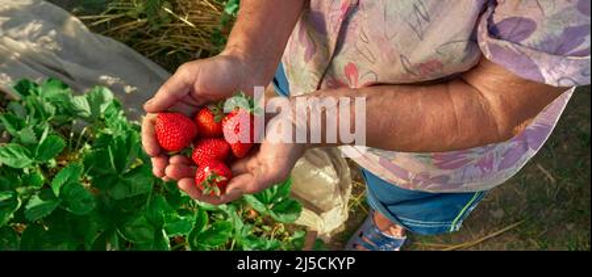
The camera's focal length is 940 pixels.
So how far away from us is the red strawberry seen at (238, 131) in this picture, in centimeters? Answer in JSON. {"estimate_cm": 78.6}
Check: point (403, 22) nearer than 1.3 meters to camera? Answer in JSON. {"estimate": true}
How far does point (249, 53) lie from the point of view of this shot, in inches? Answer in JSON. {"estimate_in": 32.8}
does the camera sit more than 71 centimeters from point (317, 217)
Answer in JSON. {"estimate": true}
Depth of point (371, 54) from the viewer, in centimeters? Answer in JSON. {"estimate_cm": 77.3}
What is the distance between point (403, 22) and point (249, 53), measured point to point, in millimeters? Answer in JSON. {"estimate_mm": 160}
